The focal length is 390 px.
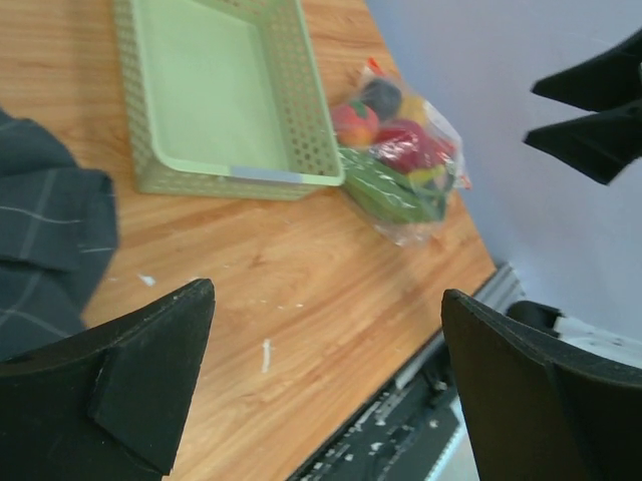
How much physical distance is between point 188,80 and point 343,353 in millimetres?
364

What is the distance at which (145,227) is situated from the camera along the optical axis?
1.190 feet

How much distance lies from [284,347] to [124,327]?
33.3 centimetres

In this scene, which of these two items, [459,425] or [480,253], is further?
[480,253]

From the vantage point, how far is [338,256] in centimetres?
51.2

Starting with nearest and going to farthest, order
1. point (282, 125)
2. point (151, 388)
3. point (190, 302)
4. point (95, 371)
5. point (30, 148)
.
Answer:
point (95, 371) → point (151, 388) → point (190, 302) → point (30, 148) → point (282, 125)

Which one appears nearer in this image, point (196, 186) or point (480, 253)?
point (196, 186)

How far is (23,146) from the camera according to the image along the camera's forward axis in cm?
30.0

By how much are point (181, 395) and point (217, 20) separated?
51.9 centimetres

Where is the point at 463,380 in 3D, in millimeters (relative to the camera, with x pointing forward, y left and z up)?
(120, -42, -42)

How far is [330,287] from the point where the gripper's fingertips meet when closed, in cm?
33.9

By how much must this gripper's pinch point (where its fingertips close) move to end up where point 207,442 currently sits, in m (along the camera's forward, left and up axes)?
(0.188, 0.104, -0.154)

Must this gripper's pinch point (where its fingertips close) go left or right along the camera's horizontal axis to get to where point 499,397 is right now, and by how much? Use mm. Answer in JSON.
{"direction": "right", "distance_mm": 43}

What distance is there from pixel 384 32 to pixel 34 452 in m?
0.950

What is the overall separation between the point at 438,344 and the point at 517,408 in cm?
52.6

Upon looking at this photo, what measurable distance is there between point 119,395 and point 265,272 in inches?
13.71

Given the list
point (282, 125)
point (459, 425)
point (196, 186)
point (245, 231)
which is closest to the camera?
point (196, 186)

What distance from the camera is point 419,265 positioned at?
624 mm

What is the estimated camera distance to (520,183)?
2.520ft

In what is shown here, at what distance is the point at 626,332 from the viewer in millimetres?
725

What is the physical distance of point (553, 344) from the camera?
0.091 meters

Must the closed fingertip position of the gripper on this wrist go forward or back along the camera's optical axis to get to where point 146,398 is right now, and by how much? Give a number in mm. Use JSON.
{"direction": "back", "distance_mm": 52}

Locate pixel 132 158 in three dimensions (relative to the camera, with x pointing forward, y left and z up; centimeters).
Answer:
(37.1, 18.5, 8.1)

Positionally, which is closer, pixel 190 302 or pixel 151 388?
pixel 151 388

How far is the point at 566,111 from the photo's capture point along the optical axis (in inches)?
26.74

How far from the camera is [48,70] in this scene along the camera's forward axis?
0.351 meters

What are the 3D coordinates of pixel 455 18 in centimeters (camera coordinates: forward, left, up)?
(75.0, -24.9, 43.7)
